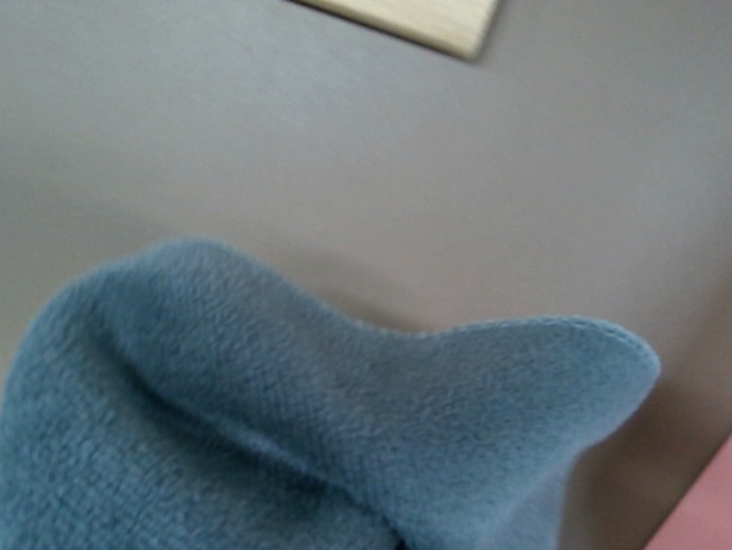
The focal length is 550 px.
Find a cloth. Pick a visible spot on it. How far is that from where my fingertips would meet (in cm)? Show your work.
Where the fingertips would meet: pixel (324, 538), depth ≈ 16.4 cm
Cloth: pixel (218, 450), depth ≈ 10.7 cm
Forward = object depth - fingertip depth = 10.7 - 16.4 = -5.7 cm
Right of the fingertips ≈ -1.7 cm
Down from the fingertips ≈ -3.8 cm
Straight-line distance = √(forward² + right² + down²) = √((-5.7)² + (-1.7)² + (-3.8)²) = 7.1 cm
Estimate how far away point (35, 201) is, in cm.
34.3
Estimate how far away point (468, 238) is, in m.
0.314
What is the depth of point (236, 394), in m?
0.108
